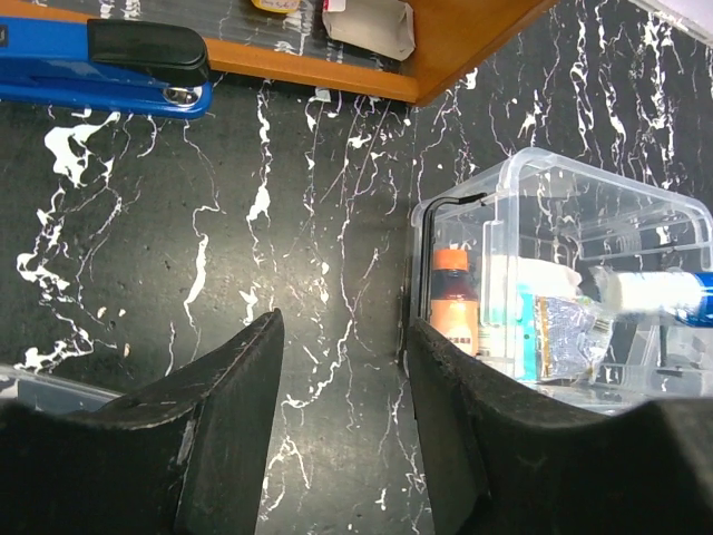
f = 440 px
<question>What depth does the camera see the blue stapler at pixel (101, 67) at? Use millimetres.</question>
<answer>250 mm</answer>
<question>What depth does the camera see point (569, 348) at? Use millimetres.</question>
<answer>372 mm</answer>
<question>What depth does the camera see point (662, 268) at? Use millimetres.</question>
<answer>372 mm</answer>
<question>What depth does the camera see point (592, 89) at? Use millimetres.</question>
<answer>491 mm</answer>
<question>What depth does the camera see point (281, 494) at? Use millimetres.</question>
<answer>305 mm</answer>
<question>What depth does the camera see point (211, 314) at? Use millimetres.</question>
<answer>299 mm</answer>
